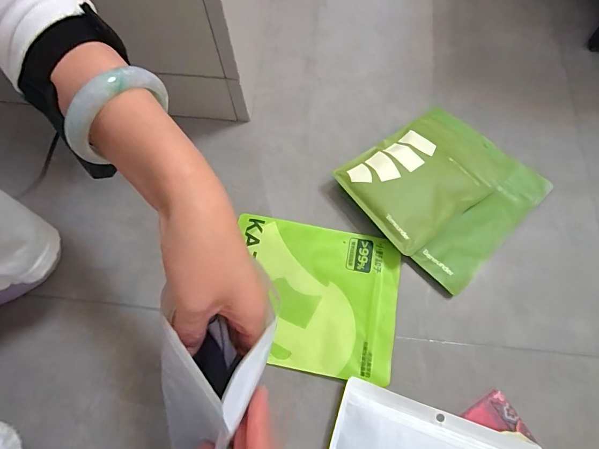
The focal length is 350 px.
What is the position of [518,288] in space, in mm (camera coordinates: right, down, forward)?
(268, 79, 426)

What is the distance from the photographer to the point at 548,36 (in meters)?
0.580

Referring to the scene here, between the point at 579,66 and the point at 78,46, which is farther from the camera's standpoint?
the point at 579,66

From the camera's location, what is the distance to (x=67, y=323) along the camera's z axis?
0.422 m

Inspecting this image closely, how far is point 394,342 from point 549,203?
0.939ft

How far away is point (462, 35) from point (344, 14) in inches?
8.01

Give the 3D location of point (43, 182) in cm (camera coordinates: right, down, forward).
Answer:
(-35.2, -5.8, 47.8)

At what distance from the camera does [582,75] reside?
21.19 inches

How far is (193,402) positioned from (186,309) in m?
0.062

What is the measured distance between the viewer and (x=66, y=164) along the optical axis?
19.40 inches

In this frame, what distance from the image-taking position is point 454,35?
23.14 inches

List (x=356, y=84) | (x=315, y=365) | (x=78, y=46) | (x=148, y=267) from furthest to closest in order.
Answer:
(x=356, y=84), (x=148, y=267), (x=315, y=365), (x=78, y=46)

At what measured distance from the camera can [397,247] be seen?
40.9 cm

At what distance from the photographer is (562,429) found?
1.223ft

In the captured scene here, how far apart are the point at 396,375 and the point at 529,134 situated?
15.32 inches

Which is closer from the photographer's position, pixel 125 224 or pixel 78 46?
pixel 78 46

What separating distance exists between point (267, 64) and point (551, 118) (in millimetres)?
435

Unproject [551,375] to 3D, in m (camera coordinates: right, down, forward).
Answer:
(0.280, 0.168, 0.387)

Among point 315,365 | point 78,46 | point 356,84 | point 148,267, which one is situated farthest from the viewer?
point 356,84

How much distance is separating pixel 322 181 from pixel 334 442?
0.306 meters

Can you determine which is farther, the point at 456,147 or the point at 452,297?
the point at 456,147

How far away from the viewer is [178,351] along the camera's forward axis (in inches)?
7.85

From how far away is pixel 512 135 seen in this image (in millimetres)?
501
